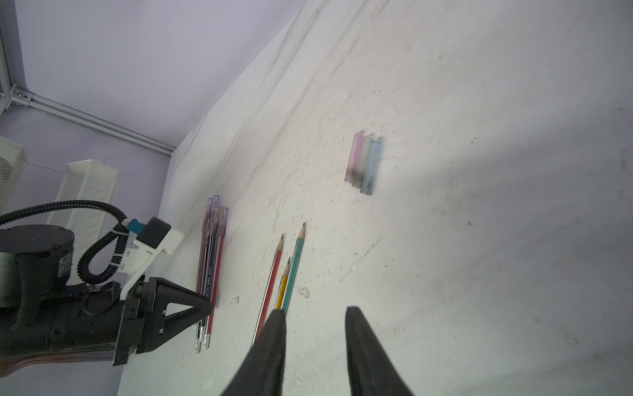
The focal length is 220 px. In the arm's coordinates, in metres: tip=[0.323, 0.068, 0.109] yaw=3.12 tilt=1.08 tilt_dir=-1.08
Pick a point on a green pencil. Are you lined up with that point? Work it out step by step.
Green pencil: pixel (302, 233)
Spot straight below the gripper: (403, 312)
Offset right in the image ≈ -0.099 m
Offset up in the image ≈ 0.069 m
Image right, in the arm's axes = (cos(yaw), sin(yaw)) = (cos(3.12), sin(3.12)) = (-1.000, 0.022)
Image up, in the arm's axes = (-sin(yaw), cos(yaw)) = (-0.022, -1.000)
Move = offset right × image right + offset up × image up = -0.099 × (-1.000, 0.022) + 0.069 × (-0.022, -1.000) = (0.097, -0.071) m
New position = tip + move = (0.323, 0.068) + (0.097, -0.071) = (0.420, -0.003) m
Distance to move = √(0.097² + (-0.071)²) = 0.120 m
Lined up (within 0.02 m)? 0.120 ≥ 0.02, so no
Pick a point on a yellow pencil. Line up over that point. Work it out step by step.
Yellow pencil: pixel (286, 271)
Spot straight below the gripper: (403, 312)
Offset right in the image ≈ -0.123 m
Offset up in the image ≈ 0.033 m
Image right, in the arm's axes = (cos(yaw), sin(yaw)) = (cos(3.12), sin(3.12)) = (-1.000, 0.022)
Image up, in the arm's axes = (-sin(yaw), cos(yaw)) = (-0.022, -1.000)
Move = offset right × image right + offset up × image up = -0.123 × (-1.000, 0.022) + 0.033 × (-0.022, -1.000) = (0.122, -0.036) m
New position = tip + move = (0.323, 0.068) + (0.122, -0.036) = (0.445, 0.032) m
Distance to move = √(0.122² + (-0.036)²) = 0.127 m
Lined up already (within 0.02 m)? 0.127 ≥ 0.02, so no
